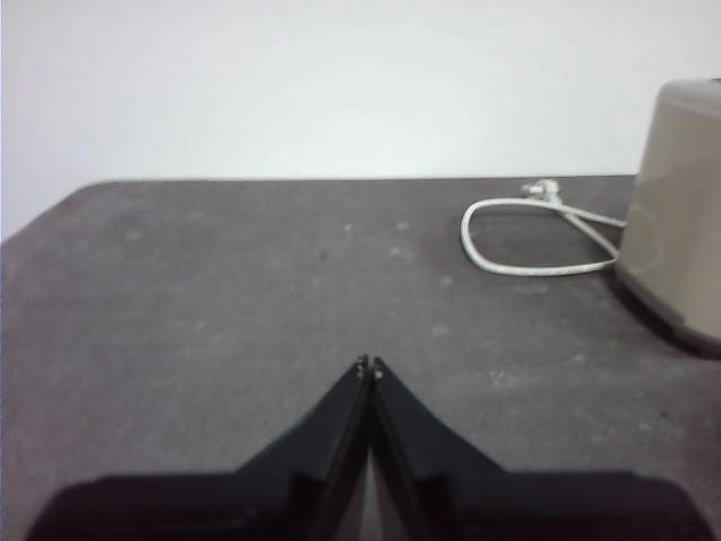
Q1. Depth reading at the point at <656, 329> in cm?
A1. About 41.3 cm from the camera.

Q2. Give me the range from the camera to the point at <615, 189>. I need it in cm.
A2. The depth is 74.1 cm.

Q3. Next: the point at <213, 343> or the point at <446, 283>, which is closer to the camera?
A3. The point at <213, 343>.

